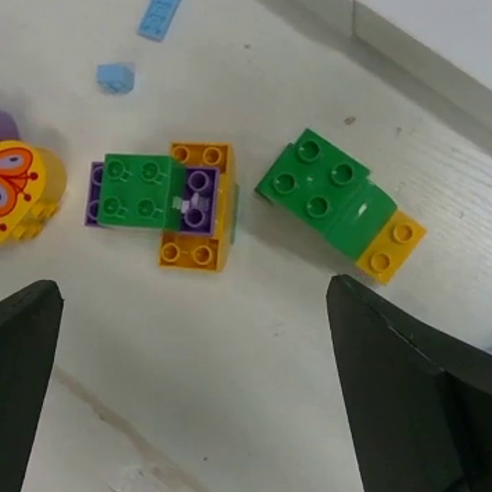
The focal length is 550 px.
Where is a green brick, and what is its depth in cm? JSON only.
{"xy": [143, 186], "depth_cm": 23.4}
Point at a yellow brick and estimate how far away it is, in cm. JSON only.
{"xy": [401, 234], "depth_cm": 24.2}
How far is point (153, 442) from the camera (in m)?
0.286
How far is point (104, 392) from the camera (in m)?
0.296
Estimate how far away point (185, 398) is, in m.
0.285
